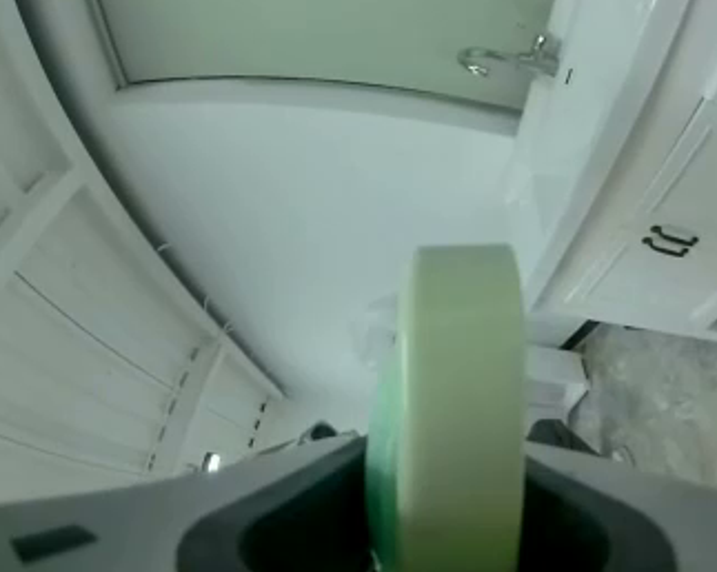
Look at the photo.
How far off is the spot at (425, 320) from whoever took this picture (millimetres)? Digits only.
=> 77
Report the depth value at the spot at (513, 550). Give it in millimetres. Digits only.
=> 64
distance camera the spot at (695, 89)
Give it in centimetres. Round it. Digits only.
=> 29
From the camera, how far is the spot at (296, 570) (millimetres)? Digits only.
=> 70
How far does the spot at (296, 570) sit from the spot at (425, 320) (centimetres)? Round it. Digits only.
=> 7
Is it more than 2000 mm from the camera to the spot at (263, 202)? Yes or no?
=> No
